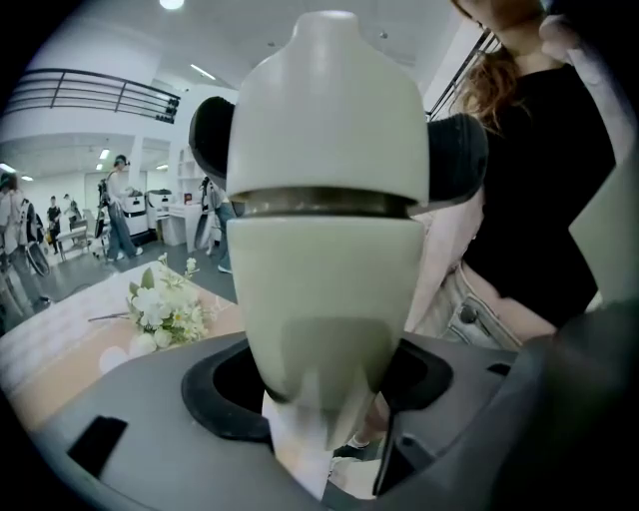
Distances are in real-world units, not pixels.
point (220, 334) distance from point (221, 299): 11.4 centimetres
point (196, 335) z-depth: 19.9 centimetres
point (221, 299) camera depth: 32.7 centimetres
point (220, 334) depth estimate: 23.7 centimetres
